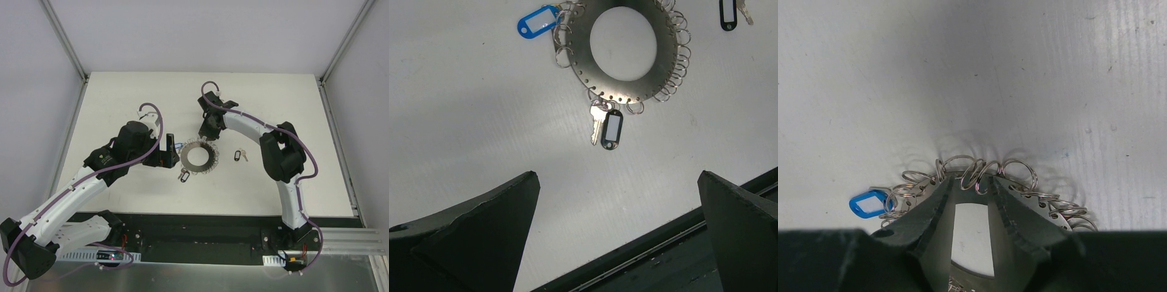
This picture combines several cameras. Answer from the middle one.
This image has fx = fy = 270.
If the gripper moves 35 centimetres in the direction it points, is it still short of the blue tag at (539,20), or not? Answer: no
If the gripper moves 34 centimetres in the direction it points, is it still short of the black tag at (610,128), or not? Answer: no
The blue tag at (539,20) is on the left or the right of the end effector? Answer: Left.
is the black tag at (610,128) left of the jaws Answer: yes
